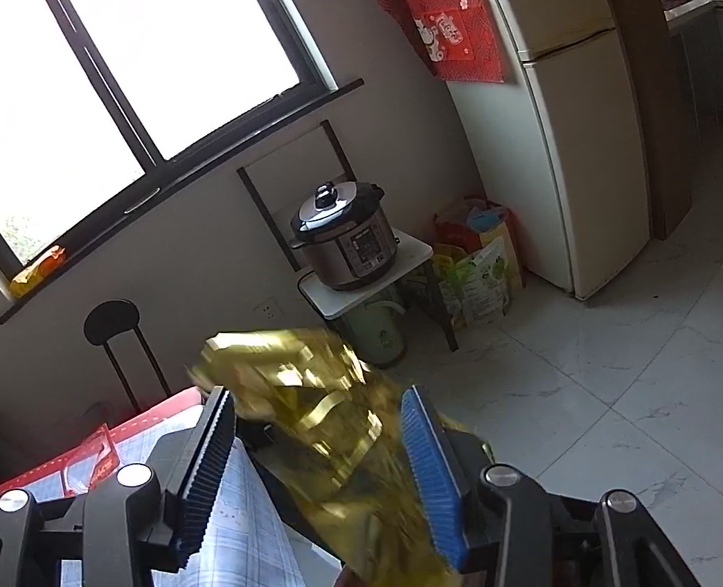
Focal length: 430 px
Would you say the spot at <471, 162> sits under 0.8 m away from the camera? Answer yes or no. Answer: no
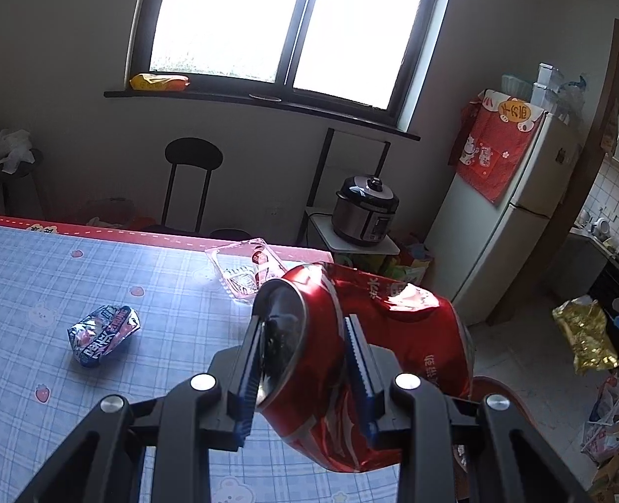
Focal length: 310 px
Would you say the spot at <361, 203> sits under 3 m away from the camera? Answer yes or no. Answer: yes
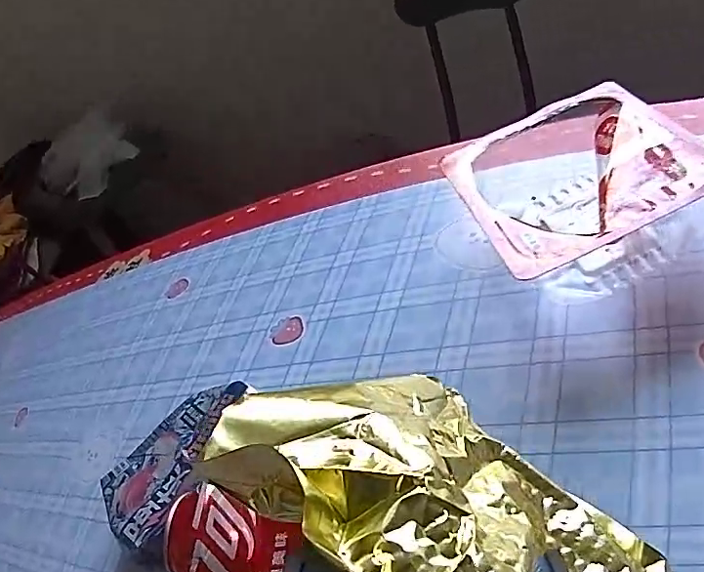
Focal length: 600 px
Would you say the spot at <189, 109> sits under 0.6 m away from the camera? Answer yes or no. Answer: no
